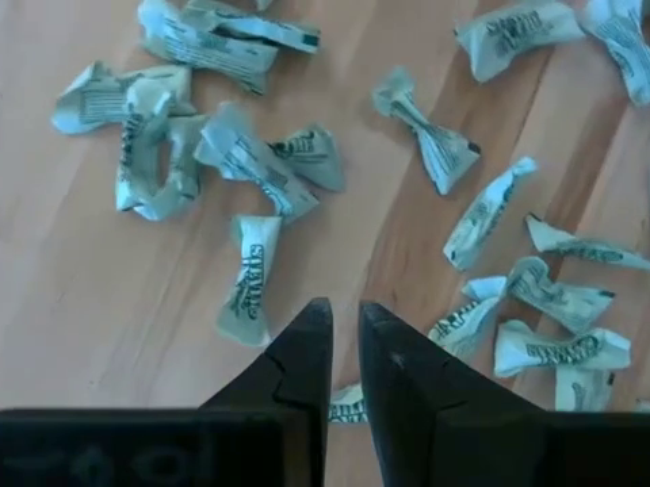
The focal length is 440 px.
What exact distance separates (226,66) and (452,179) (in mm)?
112

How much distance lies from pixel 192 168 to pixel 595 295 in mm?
189

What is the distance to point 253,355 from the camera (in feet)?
0.64

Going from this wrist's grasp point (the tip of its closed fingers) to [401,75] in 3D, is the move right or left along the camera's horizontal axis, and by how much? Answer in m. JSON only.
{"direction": "right", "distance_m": 0.027}

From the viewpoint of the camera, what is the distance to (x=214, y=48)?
185 millimetres

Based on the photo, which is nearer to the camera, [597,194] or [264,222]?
[264,222]

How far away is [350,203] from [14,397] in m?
0.17

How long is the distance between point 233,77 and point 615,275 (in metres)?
0.20

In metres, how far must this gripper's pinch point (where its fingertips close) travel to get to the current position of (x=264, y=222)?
0.09

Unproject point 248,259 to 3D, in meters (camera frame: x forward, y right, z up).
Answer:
(0.186, -0.033, -0.007)

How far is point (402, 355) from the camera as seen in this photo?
0.08 m

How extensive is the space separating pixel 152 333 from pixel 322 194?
0.322 ft

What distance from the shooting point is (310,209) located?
7.61 inches

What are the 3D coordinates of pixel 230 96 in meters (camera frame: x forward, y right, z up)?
(0.196, -0.042, 0.066)

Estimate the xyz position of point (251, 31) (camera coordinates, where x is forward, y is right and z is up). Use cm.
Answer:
(18.3, -3.1, 8.9)

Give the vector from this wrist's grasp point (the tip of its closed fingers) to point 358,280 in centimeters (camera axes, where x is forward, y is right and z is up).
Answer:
(9.2, 0.9, 0.3)

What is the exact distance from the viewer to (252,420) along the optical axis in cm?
3.5

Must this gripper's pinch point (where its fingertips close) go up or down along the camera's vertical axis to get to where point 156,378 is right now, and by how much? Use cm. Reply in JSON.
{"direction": "down", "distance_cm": 3.9}

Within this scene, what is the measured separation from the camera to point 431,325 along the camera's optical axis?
0.674ft

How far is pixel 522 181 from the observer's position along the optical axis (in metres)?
0.21

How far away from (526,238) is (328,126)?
10.7 cm

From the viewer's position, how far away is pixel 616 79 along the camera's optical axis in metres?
0.22

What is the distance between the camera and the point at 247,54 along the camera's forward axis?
0.19 meters
